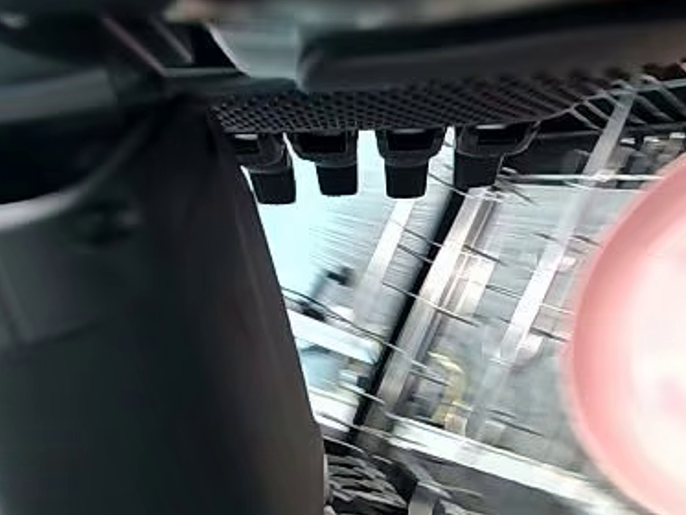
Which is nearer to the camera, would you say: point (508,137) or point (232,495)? point (232,495)
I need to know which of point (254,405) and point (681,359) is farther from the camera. point (681,359)
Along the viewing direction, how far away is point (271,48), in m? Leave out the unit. 0.056
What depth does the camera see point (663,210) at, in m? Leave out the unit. 0.286
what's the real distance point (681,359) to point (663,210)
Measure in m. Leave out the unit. 0.078
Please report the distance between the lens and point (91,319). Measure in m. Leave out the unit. 0.050
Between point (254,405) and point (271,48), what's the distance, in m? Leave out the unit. 0.038
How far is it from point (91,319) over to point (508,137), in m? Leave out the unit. 0.086
